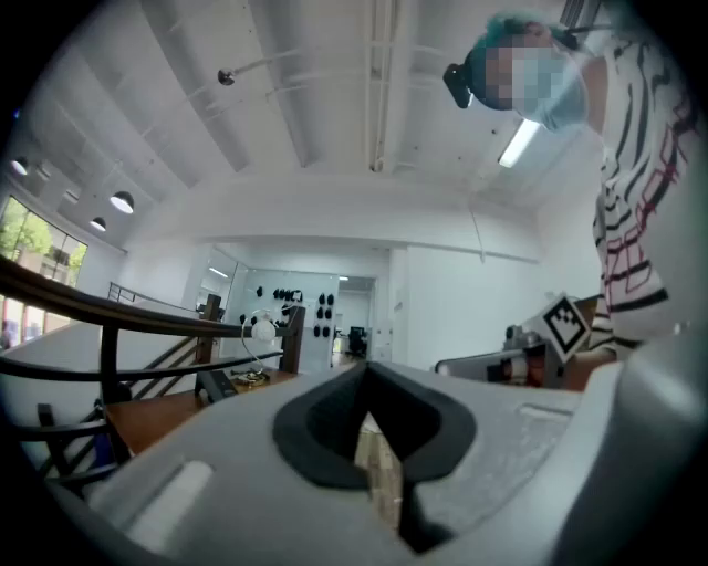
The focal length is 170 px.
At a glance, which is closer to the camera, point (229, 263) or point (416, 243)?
point (416, 243)

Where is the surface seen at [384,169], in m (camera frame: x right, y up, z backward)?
(0.419, 1.998, -2.627)

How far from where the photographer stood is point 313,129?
2188 mm

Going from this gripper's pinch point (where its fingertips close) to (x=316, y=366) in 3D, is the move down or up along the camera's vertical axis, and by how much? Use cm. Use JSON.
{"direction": "down", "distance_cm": 203.6}

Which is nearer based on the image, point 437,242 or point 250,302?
point 437,242

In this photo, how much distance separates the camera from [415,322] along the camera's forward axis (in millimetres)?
2013

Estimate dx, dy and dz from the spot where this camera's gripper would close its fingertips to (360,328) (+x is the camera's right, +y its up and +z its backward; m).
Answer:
(-0.033, -1.589, -5.537)

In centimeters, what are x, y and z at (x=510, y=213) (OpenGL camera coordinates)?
(296.4, 134.7, -250.6)

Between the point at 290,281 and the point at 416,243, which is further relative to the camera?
the point at 290,281

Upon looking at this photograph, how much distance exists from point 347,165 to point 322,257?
244.2 cm

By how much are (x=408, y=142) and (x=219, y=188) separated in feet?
13.045

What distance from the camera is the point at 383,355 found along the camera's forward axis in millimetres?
3054

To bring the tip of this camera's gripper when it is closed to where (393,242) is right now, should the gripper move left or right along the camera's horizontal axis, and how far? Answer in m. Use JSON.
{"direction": "right", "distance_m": 0.450}

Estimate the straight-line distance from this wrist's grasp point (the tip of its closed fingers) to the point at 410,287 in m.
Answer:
2.138

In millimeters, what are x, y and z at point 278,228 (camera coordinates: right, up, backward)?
(-1266, 822, -2341)

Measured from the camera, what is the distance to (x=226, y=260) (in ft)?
12.240

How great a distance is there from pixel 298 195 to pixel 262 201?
0.676 metres

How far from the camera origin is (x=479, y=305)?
6.769 feet

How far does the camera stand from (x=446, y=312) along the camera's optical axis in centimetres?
204.5

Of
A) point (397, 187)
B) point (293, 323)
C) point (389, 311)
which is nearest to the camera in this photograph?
point (293, 323)

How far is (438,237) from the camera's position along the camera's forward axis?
89.14 inches

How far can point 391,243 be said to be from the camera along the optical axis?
7.654 ft

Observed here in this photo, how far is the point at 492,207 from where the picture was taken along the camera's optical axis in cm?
252.5

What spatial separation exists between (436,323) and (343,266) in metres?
3.002

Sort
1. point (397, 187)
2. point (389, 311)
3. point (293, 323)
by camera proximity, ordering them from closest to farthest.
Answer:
point (293, 323), point (397, 187), point (389, 311)

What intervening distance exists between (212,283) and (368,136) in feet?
15.550

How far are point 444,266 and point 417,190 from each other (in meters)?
1.411
